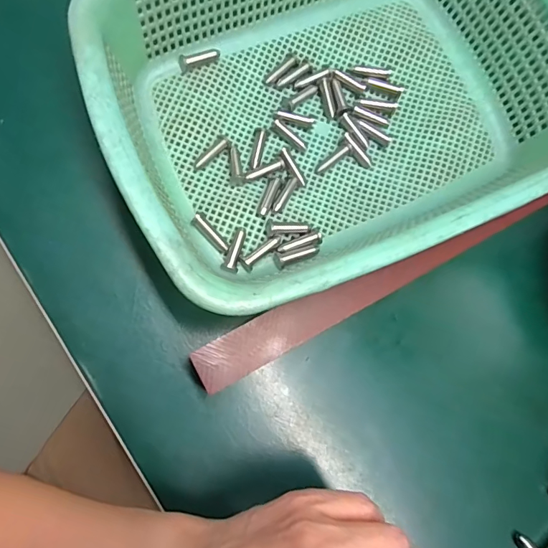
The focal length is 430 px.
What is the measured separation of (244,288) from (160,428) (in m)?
0.113

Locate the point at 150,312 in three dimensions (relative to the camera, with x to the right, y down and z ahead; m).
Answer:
(-0.082, 0.024, 0.275)

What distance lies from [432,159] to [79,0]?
0.844 ft

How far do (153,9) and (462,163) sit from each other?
0.242 meters

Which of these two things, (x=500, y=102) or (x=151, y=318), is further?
(x=500, y=102)

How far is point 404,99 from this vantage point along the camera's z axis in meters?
0.340

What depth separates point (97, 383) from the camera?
0.259 metres

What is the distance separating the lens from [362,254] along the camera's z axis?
0.749 ft

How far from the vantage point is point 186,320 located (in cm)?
27.6

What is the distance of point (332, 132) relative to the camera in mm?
323

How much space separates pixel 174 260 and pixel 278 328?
0.247 ft

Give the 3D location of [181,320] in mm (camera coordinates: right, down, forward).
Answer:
(-61, 30, 276)

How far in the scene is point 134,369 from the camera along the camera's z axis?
0.266 meters

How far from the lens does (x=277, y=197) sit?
29.5cm

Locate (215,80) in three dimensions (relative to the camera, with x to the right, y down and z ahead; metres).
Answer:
(-0.045, -0.145, 0.311)

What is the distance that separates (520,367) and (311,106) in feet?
0.798

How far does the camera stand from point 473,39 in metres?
0.330

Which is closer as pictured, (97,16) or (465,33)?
(97,16)

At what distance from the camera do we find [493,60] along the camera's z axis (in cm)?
32.4

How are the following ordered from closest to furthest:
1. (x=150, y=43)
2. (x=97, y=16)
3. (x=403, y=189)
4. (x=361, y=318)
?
(x=97, y=16)
(x=150, y=43)
(x=403, y=189)
(x=361, y=318)

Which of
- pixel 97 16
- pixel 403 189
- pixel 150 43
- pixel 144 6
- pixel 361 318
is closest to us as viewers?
pixel 97 16

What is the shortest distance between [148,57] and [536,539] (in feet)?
1.319
